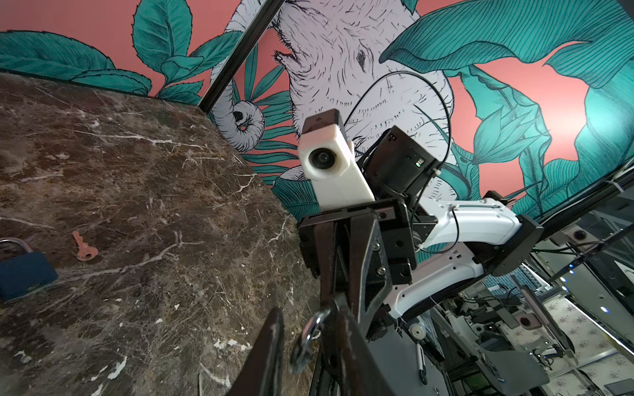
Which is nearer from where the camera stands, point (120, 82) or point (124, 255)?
point (124, 255)

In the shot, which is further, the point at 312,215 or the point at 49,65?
the point at 49,65

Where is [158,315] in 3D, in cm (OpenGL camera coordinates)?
(-20.4, -15.8, -30.0)

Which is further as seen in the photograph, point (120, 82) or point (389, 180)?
point (120, 82)

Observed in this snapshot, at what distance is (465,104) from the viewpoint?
63.3 centimetres

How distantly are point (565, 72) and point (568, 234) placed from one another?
40.2 centimetres

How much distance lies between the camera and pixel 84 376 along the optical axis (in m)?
0.22

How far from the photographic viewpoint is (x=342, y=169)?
165mm

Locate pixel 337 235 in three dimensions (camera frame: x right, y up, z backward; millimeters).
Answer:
(22, -33, -181)

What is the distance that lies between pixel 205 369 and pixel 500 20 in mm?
936

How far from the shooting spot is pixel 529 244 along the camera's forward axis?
1.172ft

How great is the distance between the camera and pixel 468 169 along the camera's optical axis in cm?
66.9

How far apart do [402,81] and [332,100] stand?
21.3 cm

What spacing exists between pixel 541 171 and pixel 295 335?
30.44 inches

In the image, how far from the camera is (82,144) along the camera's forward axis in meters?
0.38

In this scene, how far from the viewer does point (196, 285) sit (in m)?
0.36

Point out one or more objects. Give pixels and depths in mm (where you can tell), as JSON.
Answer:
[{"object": "shackle", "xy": [309, 337]}, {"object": "small pink key", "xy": [84, 247], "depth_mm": 288}]

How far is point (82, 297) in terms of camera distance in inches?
10.14
